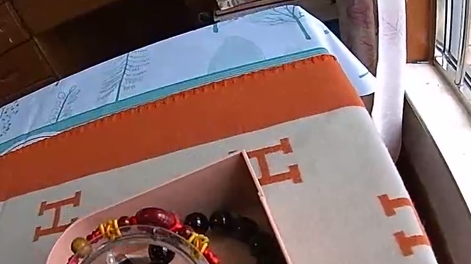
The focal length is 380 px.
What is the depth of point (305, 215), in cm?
22.8
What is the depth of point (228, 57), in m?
0.37
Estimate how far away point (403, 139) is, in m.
0.83
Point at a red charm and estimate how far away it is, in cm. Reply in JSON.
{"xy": [157, 217], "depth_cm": 13.5}
